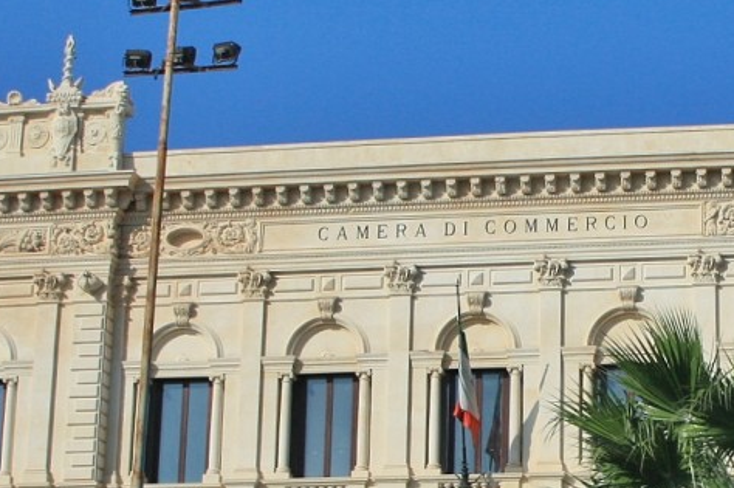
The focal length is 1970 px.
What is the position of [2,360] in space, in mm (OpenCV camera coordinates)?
(-6840, 2199, 37589)

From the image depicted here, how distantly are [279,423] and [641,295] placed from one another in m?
7.00

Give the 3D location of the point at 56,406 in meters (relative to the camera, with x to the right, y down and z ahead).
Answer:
(-5.73, 3.02, 36.82)

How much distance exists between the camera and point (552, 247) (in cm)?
3580

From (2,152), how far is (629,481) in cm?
2044

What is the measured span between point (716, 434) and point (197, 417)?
17.6m

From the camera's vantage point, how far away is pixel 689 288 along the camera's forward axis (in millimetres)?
35060

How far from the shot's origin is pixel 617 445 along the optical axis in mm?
21136

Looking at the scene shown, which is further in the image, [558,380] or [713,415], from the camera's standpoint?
[558,380]

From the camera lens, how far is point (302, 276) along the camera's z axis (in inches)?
1445

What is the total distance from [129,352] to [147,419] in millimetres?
1411

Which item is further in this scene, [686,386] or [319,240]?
[319,240]

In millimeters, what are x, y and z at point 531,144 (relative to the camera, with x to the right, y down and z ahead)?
(3039, -1831, 36280)

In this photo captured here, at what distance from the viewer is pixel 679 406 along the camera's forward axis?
68.7ft

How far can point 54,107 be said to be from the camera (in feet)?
126

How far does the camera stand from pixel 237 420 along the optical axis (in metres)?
36.1

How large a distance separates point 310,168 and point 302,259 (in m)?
1.72

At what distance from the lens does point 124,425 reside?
3673 centimetres

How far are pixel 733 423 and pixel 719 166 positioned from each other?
15.0 metres

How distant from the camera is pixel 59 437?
36693mm

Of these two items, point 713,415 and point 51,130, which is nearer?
point 713,415
